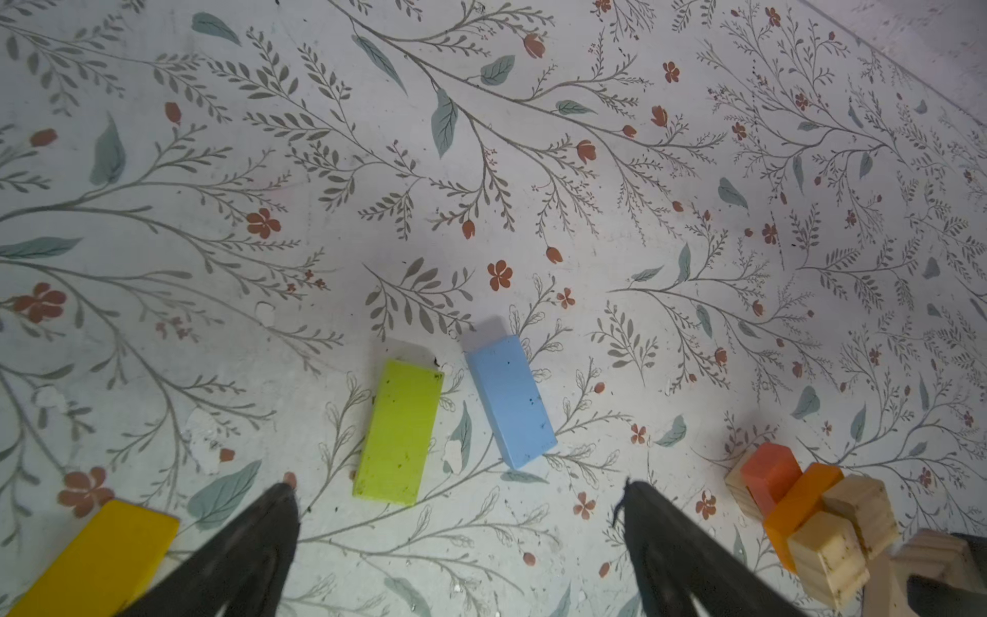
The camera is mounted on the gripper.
(1) In a y-up frame laid over the photo, is the y component of the offset vector from the yellow block at (102, 556) toward the green block at (397, 432) positive or negative?
a) negative
b) positive
Solution: b) positive
(2) To guard the yellow block at (102, 556) against a sideways collision with the light blue block at (510, 400), on which side of the yellow block at (102, 556) should a bumper go, left or right?
a) right
b) left
Solution: a) right
(3) Counting pixel columns from the left edge, does the green block at (397, 432) sit in a lower-numbered column than the yellow block at (102, 556)?
a) no
b) yes
Solution: a) no
(4) Reading the photo row by row from the top, which of the yellow block at (102, 556) or the light blue block at (510, 400) would you reach first?
a) the light blue block
b) the yellow block
Solution: a) the light blue block
